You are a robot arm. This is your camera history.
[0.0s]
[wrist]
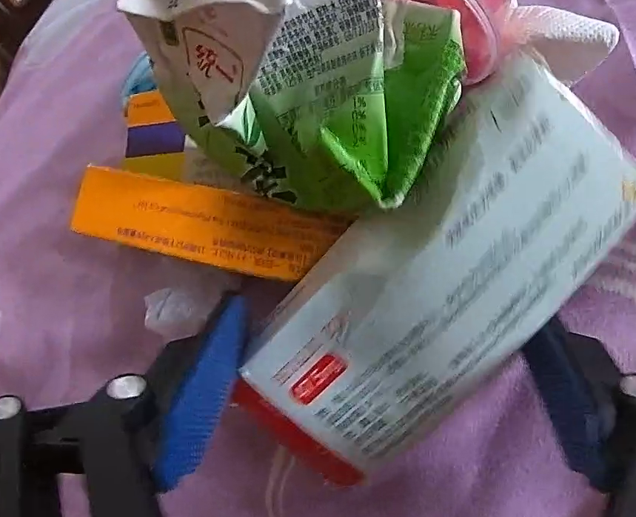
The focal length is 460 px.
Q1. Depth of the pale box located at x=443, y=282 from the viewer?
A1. 3.7 inches

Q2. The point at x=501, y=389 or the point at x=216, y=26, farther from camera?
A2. the point at x=501, y=389

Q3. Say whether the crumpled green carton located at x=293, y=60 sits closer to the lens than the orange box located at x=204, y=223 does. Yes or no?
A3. yes

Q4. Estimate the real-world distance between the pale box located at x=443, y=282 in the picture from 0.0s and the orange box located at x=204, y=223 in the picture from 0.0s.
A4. 2.5 inches

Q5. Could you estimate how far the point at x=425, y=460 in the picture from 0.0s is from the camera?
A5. 4.6 inches

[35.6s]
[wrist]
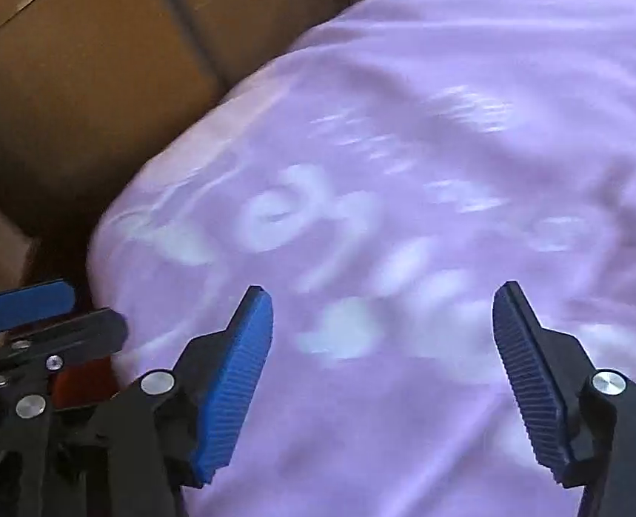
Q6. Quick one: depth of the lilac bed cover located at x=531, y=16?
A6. 11.2 inches

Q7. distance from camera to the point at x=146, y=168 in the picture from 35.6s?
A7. 15.5 inches

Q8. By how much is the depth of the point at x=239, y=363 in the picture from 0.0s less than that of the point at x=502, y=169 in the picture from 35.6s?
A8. 5.0 inches

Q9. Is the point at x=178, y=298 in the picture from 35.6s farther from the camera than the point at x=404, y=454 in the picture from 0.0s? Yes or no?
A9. yes

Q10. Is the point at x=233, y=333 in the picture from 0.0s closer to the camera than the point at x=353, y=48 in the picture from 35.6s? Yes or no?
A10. yes

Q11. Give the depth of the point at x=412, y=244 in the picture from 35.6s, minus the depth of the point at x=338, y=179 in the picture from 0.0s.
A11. 5.5 inches

